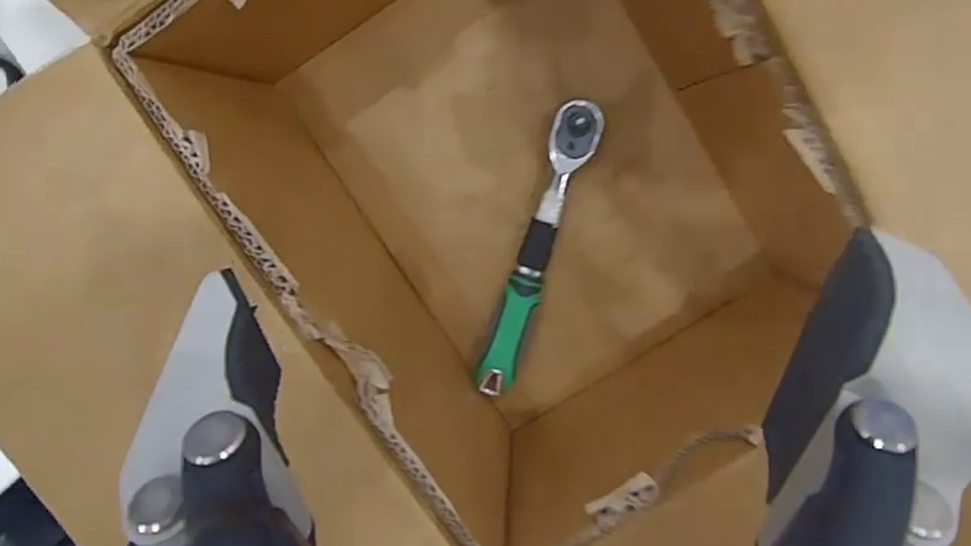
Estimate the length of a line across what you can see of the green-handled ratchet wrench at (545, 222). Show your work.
Physical span ≈ 20.7 cm
Edge pixels: (488, 395), (586, 100)
Span in the image = √((586 - 488)² + (395 - 100)²) = 311 px
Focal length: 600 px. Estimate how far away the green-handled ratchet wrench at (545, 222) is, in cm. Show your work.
Depth = focal length · physical span / span in the image = 600 · 20.7 / 311 = 39.9 cm
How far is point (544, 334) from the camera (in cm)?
41.2
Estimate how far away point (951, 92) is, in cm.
24.2
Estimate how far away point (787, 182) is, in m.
0.299
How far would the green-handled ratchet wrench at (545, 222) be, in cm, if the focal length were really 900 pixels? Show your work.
Depth = focal length · physical span / span in the image = 900 · 20.7 / 311 = 59.9 cm
